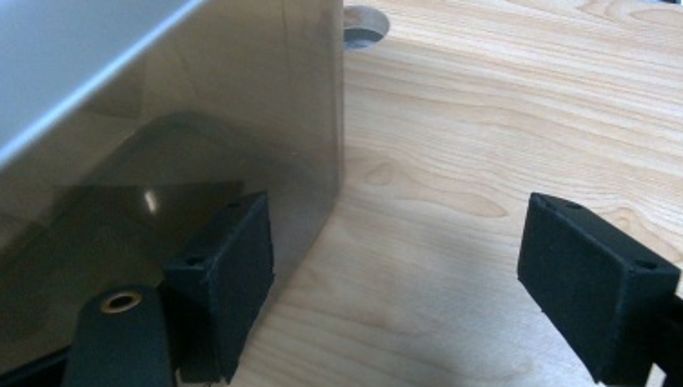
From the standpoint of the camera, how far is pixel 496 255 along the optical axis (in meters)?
0.16

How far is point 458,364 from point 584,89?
0.525 feet

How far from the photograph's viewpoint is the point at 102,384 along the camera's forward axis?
0.05 metres

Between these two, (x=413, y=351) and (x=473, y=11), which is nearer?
(x=413, y=351)

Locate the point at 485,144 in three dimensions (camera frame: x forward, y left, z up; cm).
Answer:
(19.0, -7.0, 2.4)

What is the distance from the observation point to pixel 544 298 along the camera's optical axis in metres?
0.09

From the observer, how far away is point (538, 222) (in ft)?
0.30

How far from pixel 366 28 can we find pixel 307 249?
0.17m

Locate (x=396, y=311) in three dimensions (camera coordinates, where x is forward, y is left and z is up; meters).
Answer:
(0.147, -0.021, -0.044)

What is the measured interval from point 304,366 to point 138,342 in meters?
0.09

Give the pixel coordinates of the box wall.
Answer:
(155,100)

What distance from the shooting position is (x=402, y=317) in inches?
5.74

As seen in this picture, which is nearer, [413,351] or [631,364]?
[631,364]

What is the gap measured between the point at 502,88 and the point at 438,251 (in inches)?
4.21

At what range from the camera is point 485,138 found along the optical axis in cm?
19.2

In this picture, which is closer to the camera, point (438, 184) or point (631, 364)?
point (631, 364)

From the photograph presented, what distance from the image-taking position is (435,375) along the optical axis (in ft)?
0.43

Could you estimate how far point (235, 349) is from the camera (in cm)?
7.6
